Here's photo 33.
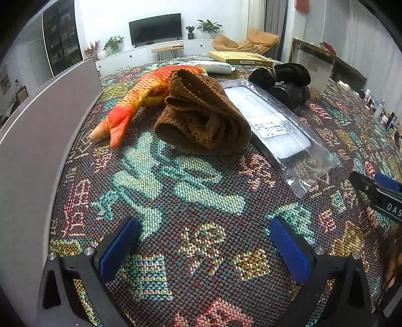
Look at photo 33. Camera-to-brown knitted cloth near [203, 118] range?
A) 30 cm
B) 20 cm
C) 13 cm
C
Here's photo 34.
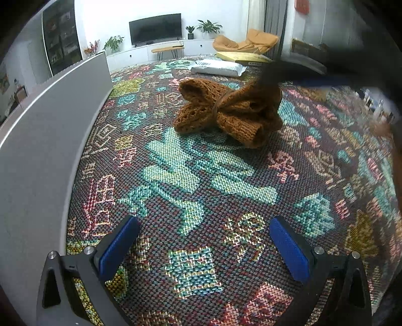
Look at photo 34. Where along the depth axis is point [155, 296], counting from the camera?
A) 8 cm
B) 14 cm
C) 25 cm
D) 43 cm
A
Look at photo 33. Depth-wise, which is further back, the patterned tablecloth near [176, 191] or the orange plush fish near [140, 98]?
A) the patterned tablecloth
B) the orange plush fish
B
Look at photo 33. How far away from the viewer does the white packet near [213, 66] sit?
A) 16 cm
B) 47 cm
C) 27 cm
C
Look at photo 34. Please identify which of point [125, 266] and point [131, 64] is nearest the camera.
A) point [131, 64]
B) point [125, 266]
B
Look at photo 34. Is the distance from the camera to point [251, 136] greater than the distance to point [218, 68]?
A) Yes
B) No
B
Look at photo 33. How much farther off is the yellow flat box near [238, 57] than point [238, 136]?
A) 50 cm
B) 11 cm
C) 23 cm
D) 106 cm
C
